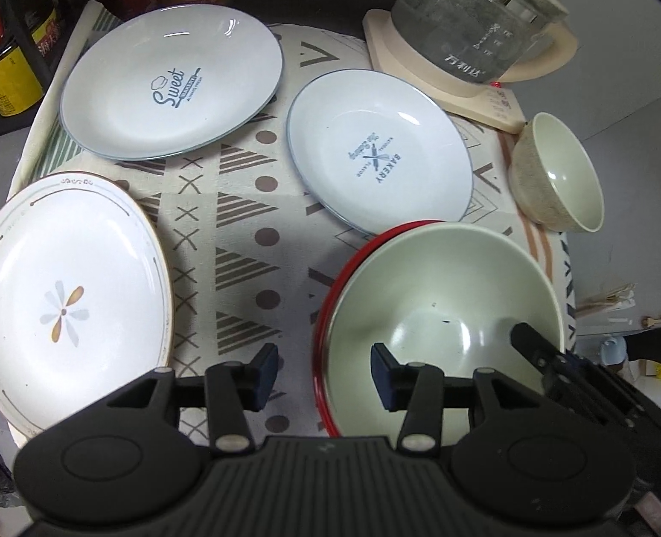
> Estimate the real-world distance between the spot at pixel (493, 74) and the spot at pixel (159, 95).
About 331 mm
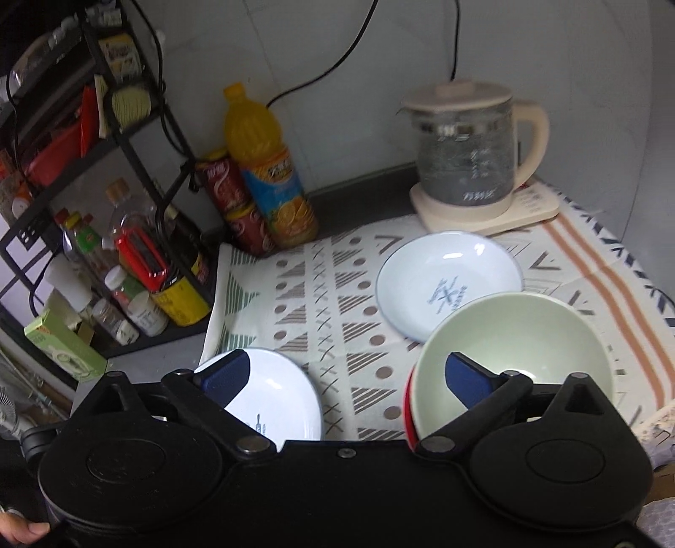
> Estimate the real-world distance between the spot at pixel (87, 264) and the spot at pixel (199, 85).
About 341 mm
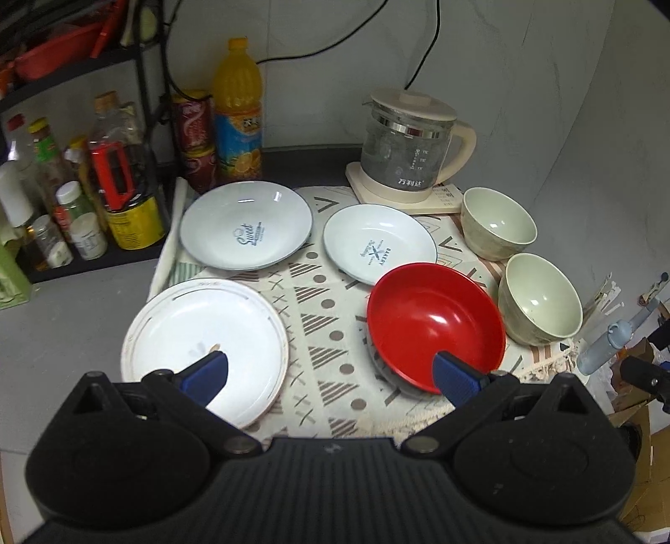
> Estimate the real-world distance between the spot at pixel (233, 49) and the spot at pixel (213, 172).
About 224 mm
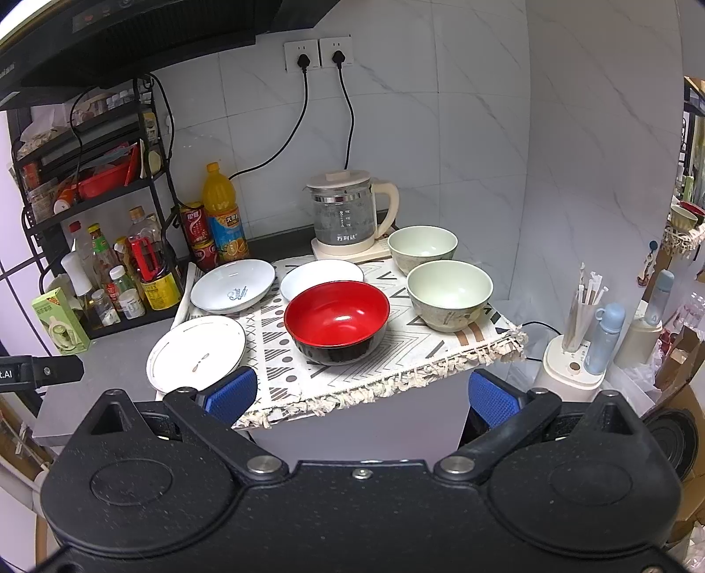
> Estimate the real-world distance between the spot at pixel (361, 331) and the spot at pixel (339, 135).
About 532 mm
